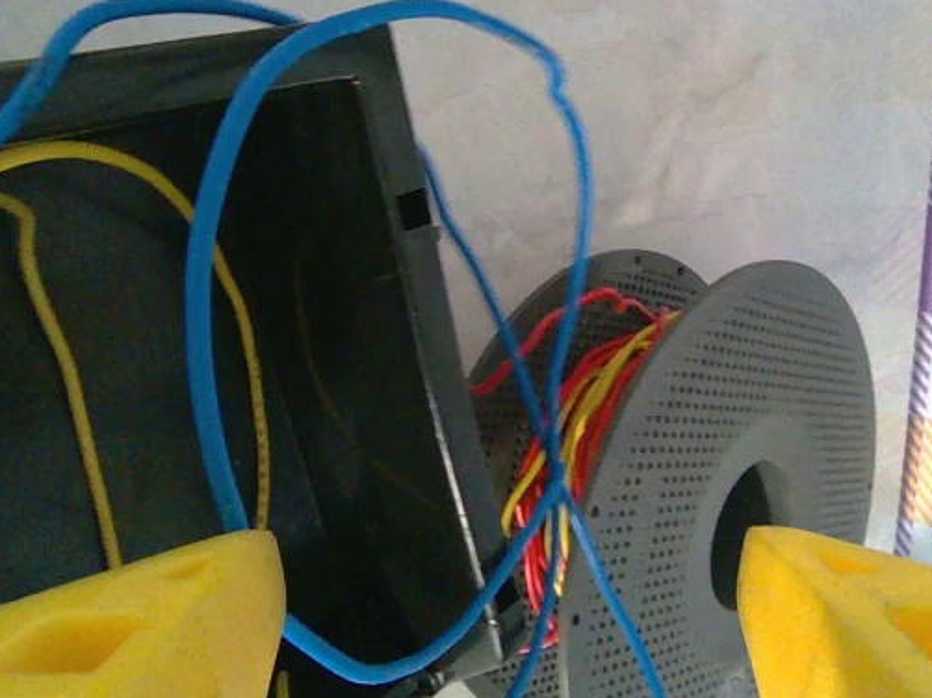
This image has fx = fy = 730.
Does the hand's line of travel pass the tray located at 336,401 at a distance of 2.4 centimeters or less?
No.
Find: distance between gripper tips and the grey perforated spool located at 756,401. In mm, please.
180 millimeters.
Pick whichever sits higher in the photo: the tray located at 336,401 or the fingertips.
The tray located at 336,401.
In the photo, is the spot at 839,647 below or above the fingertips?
Below.
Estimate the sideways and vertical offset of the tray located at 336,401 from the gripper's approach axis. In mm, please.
Left: 41 millimeters, down: 29 millimeters.
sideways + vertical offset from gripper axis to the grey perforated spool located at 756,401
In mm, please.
Right: 87 millimeters, down: 72 millimeters.
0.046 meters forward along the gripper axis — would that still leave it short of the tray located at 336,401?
Yes.
